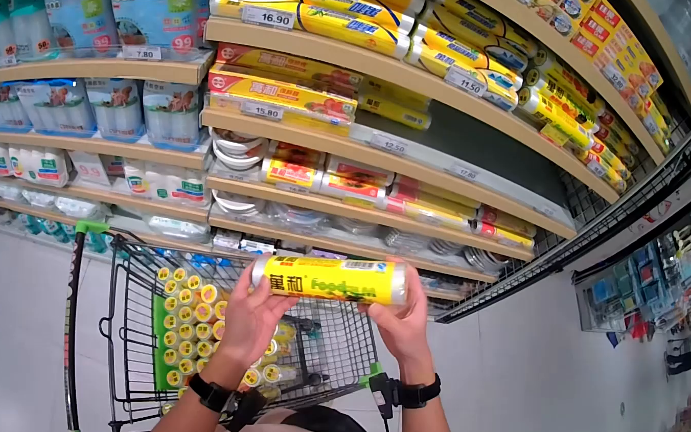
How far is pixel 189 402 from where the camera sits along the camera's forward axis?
0.322 m

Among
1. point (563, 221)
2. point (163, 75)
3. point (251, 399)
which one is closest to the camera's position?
point (251, 399)

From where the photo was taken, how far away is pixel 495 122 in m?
0.616

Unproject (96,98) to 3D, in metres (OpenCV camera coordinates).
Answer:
(-0.594, -0.312, 0.559)

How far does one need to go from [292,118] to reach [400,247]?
2.103ft

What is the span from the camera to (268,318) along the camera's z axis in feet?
1.433

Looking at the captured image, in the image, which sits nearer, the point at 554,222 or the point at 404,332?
the point at 404,332

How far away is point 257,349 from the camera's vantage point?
400 millimetres

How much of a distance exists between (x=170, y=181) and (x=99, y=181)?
0.320 metres

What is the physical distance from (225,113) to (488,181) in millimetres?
669

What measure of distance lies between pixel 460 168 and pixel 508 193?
190 mm

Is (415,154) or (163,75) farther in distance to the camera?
(415,154)

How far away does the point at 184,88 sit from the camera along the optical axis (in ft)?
1.938

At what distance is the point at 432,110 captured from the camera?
0.795 m

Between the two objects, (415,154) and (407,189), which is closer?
(415,154)

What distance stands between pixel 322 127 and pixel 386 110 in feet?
0.627

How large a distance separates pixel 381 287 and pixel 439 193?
62.0 cm

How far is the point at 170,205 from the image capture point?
0.953 m

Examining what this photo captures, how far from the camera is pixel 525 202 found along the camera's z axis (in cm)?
82.3

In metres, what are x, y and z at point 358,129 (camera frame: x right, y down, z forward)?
(0.032, -0.201, 0.719)

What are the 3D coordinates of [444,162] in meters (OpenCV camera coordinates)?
(0.239, -0.131, 0.735)

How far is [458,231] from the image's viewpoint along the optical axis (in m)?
1.000

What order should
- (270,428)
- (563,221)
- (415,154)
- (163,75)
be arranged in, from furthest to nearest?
(563,221)
(415,154)
(163,75)
(270,428)
